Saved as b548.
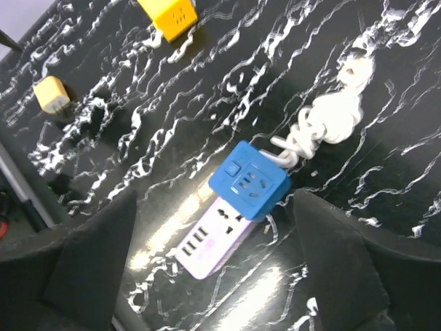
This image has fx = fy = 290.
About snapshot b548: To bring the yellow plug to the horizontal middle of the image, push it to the right.
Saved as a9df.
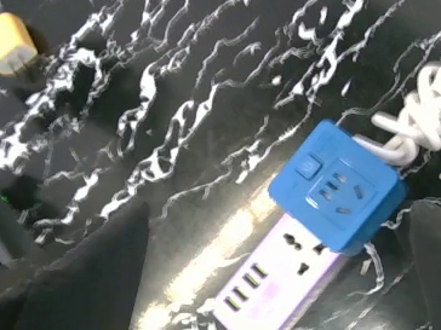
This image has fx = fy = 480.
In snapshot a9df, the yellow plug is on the left.
